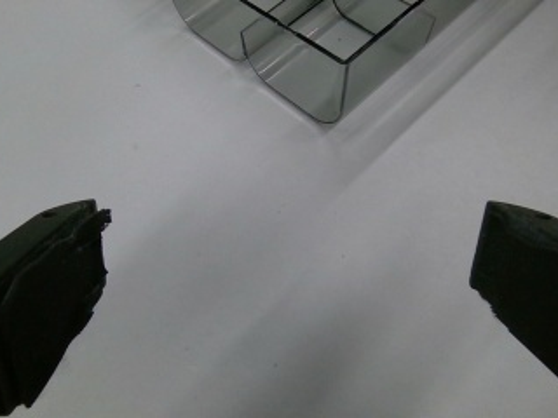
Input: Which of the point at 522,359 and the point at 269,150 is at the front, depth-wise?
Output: The point at 522,359.
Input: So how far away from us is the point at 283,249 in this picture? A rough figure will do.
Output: 157mm.
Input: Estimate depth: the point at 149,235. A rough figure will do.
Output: 163mm.
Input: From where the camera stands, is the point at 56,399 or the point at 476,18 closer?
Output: The point at 56,399.
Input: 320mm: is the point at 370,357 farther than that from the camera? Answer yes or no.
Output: No.
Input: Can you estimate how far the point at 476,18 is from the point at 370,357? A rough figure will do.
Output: 182mm.
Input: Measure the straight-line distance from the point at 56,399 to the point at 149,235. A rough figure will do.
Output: 71mm.
